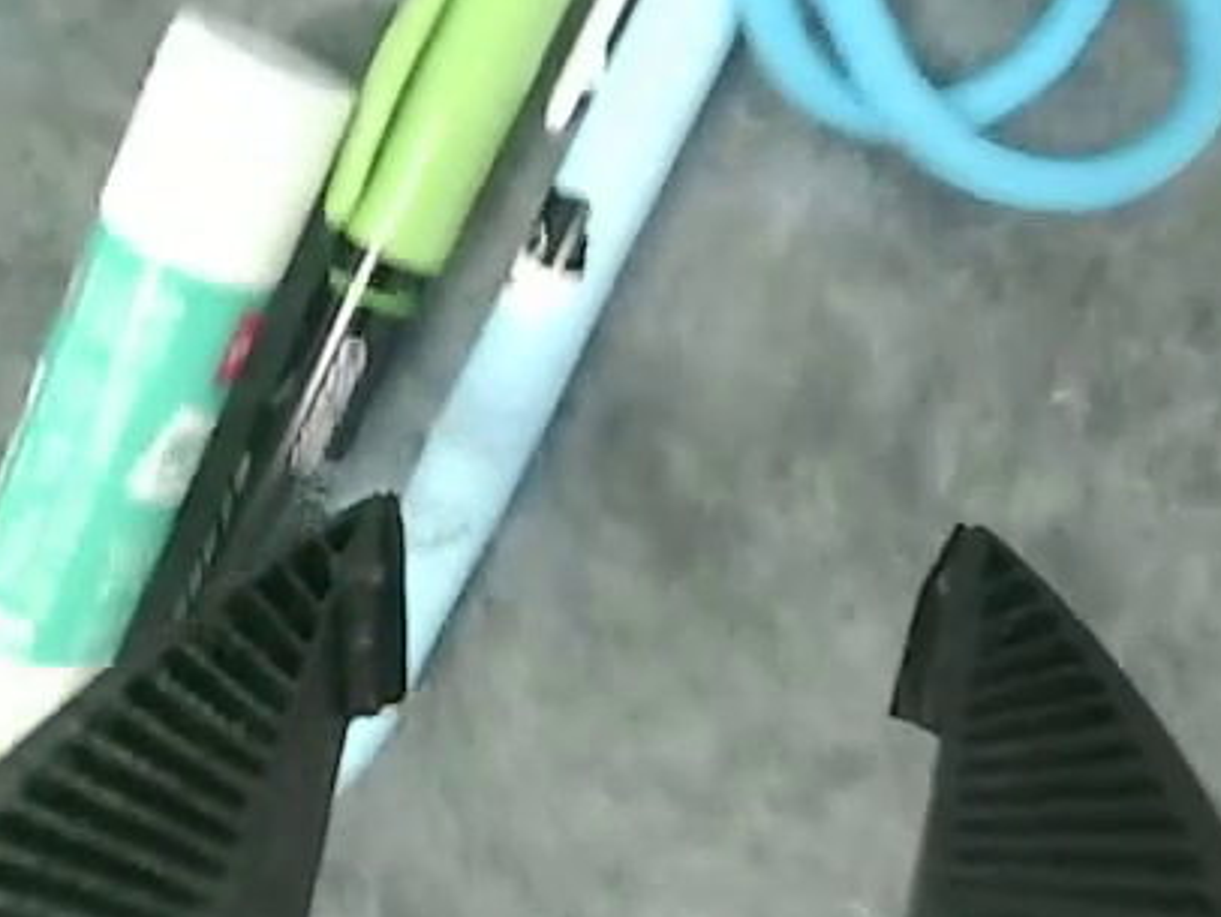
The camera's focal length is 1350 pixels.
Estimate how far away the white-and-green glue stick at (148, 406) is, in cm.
13.7
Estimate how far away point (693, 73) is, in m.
0.146
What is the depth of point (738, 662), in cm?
16.9
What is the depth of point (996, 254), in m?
0.156
